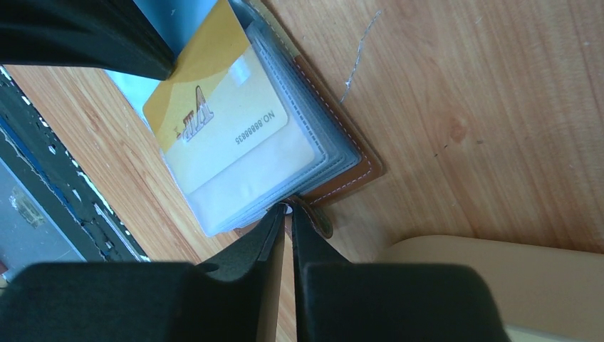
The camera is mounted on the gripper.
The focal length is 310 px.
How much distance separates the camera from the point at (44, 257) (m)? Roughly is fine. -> Around 0.40 metres.
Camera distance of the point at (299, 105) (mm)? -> The point at (299, 105) sits about 111 millimetres away.
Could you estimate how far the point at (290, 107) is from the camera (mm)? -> I'd say 112 millimetres.
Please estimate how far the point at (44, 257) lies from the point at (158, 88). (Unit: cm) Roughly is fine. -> Approximately 39 centimetres.
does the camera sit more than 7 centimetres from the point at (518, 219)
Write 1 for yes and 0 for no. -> 1
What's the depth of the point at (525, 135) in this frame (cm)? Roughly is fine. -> It's 10 centimetres away.
